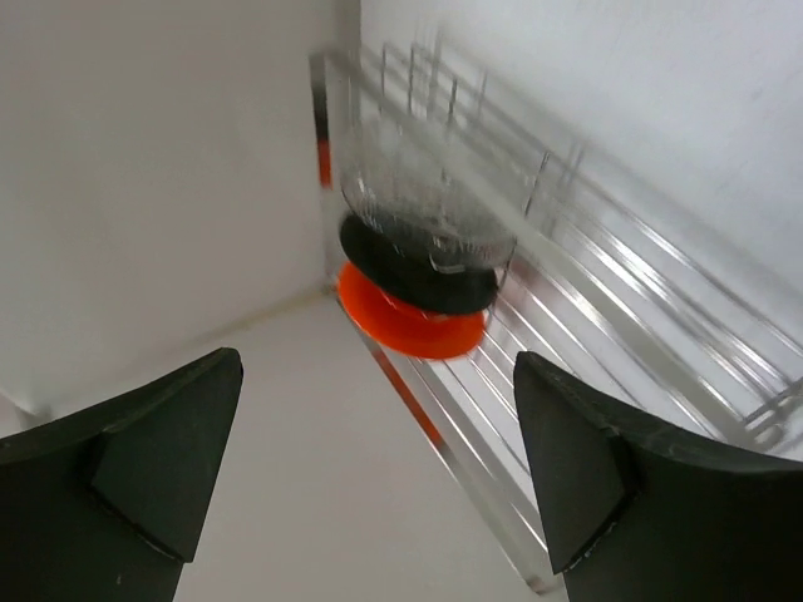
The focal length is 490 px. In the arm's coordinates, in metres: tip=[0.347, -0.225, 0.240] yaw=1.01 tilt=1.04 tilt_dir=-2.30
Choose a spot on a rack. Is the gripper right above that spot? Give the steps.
Rack: pixel (604, 295)
Spot straight below the gripper: (788, 177)
Gap right in the image ≈ -0.064 m
Gap up in the image ≈ -0.120 m
Image right, in the arm's axes = (cos(yaw), sin(yaw)) = (cos(1.01), sin(1.01)) = (0.532, 0.847)
Image up, in the arm's axes = (-sin(yaw), cos(yaw)) = (-0.847, 0.532)
Move = gap right × image right + gap up × image up = -0.064 × (0.532, 0.847) + (-0.120) × (-0.847, 0.532) = (0.068, -0.118) m
Target = tip + move = (0.347, -0.225) + (0.068, -0.118) = (0.415, -0.343) m
Length of the move = √(0.068² + (-0.118)²) = 0.136 m
Lined up (within 0.02 m)? 0.136 ≥ 0.02, so no
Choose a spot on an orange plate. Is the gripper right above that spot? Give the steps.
Orange plate: pixel (430, 337)
Spot straight below the gripper: (788, 177)
Gap right in the image ≈ -0.156 m
Gap up in the image ≈ -0.202 m
Image right, in the arm's axes = (cos(yaw), sin(yaw)) = (cos(1.01), sin(1.01)) = (0.532, 0.847)
Image up, in the arm's axes = (-sin(yaw), cos(yaw)) = (-0.847, 0.532)
Move = gap right × image right + gap up × image up = -0.156 × (0.532, 0.847) + (-0.202) × (-0.847, 0.532) = (0.088, -0.240) m
Target = tip + move = (0.347, -0.225) + (0.088, -0.240) = (0.435, -0.465) m
Length of the move = √(0.088² + (-0.240)²) = 0.256 m
Lined up (within 0.02 m)? 0.256 ≥ 0.02, so no
